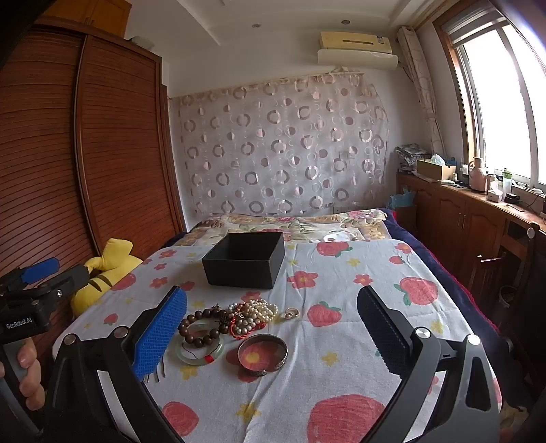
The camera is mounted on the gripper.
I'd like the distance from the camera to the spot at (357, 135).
1879 millimeters from the camera.
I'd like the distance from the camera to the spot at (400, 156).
1859 millimeters from the camera.
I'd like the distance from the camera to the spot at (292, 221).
1499 millimeters from the camera.
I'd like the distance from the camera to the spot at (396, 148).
1867 millimeters from the camera.
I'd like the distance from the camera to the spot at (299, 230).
1314 millimeters from the camera.
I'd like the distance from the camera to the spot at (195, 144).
2126 millimeters from the camera.
